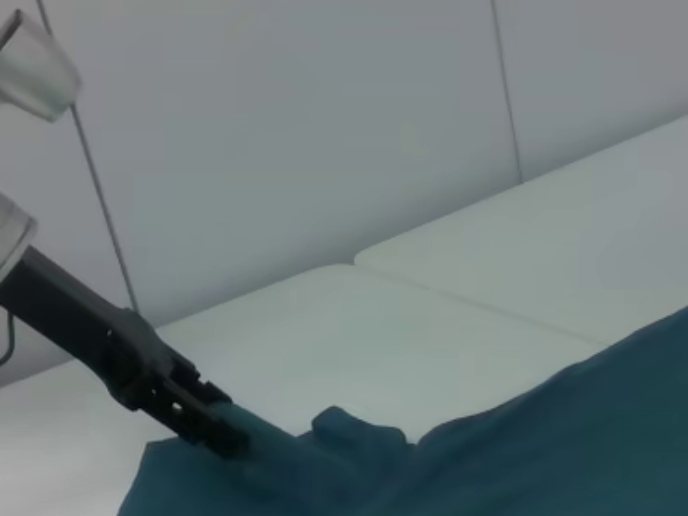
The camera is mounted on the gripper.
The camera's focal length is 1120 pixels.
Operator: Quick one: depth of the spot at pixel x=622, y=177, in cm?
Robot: Approximately 99.9 centimeters
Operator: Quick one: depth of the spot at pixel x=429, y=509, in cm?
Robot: Approximately 53.4 centimeters
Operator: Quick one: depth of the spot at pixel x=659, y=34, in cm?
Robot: Approximately 111.1 centimeters
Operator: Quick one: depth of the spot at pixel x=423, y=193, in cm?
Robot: Approximately 102.4 centimeters
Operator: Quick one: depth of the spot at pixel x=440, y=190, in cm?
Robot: Approximately 103.2 centimeters
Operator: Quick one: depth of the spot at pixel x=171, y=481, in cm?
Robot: Approximately 61.8 centimeters
